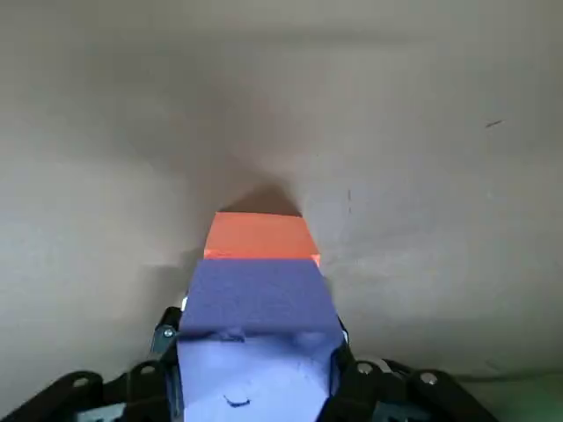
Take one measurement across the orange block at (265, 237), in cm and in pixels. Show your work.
Physical size ≈ 6.1 cm
Endpoints: (209, 234), (312, 240)
Size in pixels = √((312 − 209)² + (240 − 234)²) = 103 px
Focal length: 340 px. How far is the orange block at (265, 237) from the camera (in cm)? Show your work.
Distance from the camera = focal length × physical size ÷ size in pixels = 340 × 6.1 ÷ 103 = 20.1 cm
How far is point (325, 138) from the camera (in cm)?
21.9
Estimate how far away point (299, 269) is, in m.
0.158
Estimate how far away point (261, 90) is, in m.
0.208
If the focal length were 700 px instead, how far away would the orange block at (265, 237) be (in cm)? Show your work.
Distance from the camera = focal length × physical size ÷ size in pixels = 700 × 6.1 ÷ 103 = 41.5 cm
